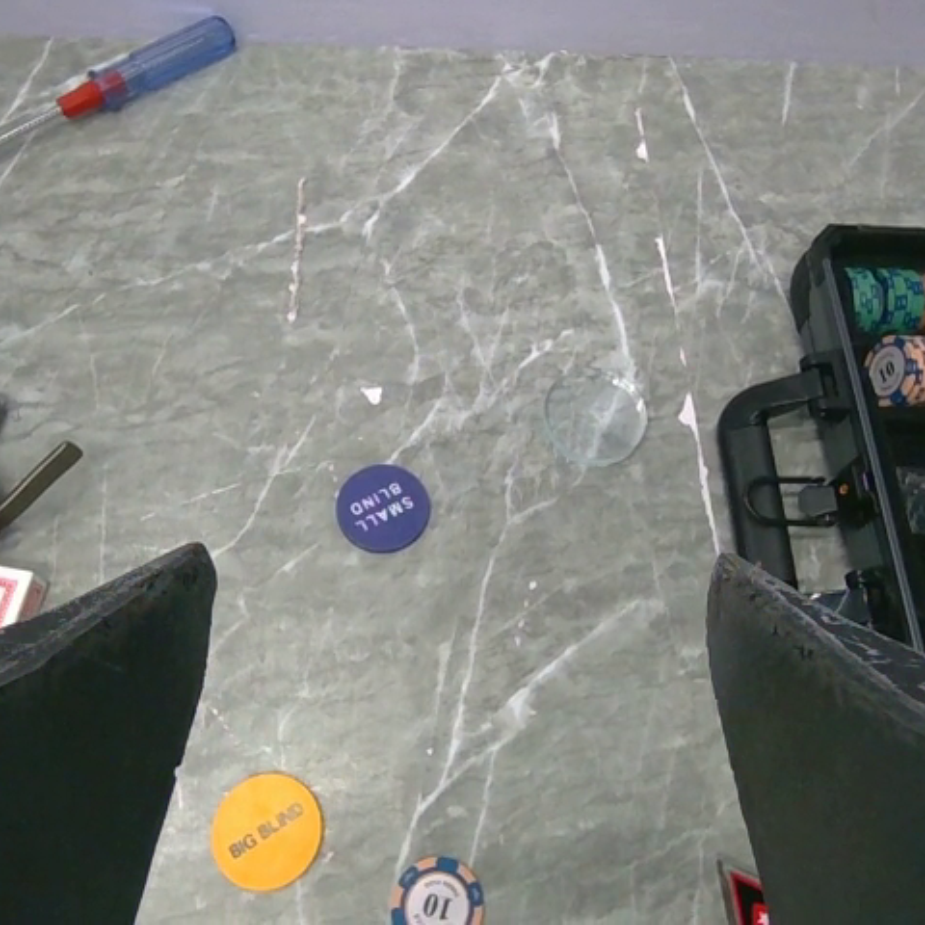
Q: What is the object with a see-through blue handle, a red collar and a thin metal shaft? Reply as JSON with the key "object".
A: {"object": "screwdriver"}
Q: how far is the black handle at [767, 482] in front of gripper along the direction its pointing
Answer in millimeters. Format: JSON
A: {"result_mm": 190}
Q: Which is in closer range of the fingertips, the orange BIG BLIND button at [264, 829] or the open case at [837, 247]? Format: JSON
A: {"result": "orange BIG BLIND button"}
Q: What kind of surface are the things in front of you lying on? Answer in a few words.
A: Grey-green marble-patterned surface with white veins
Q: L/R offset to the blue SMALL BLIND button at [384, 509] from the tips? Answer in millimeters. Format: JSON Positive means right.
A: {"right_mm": -52}
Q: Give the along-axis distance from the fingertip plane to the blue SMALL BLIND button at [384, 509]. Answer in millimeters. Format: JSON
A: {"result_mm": 174}
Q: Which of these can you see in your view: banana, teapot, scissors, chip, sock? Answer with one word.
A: Chip
